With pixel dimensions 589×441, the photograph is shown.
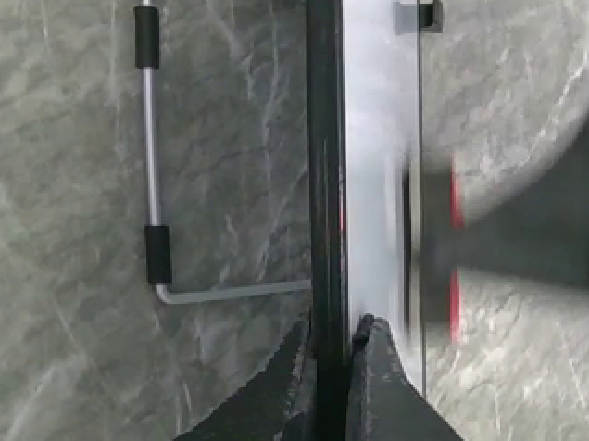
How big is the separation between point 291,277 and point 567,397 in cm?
27.7

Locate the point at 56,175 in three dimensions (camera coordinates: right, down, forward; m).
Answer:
(-0.097, -0.018, 0.310)

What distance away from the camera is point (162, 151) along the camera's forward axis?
1.109 ft

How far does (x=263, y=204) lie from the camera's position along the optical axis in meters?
0.370

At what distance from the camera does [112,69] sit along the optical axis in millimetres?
325

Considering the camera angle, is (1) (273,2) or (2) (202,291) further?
(1) (273,2)

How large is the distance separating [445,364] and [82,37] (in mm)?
280

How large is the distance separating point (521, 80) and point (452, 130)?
0.279 ft

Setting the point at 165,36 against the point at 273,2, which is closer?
the point at 165,36

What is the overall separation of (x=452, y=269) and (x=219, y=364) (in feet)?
0.448

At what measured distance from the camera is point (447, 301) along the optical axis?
270mm

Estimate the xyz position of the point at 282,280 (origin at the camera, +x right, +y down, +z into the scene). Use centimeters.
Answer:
(-0.6, 3.1, 37.5)

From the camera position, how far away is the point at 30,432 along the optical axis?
30.0 centimetres

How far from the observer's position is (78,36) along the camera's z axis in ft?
1.041

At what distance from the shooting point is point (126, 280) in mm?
327

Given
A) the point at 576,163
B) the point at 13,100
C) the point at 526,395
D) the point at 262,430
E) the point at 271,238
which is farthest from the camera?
the point at 526,395

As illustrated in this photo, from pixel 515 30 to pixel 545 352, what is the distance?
0.233 meters

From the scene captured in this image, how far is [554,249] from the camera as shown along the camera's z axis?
259mm

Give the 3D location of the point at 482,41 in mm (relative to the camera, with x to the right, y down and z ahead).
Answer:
(125, -119, 476)

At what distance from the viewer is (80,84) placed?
0.317 m

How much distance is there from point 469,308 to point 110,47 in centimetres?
27.0

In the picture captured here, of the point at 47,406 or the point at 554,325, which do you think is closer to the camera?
the point at 47,406

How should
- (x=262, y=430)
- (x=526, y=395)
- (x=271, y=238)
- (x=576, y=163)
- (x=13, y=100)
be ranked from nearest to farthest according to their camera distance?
(x=262, y=430)
(x=576, y=163)
(x=13, y=100)
(x=271, y=238)
(x=526, y=395)
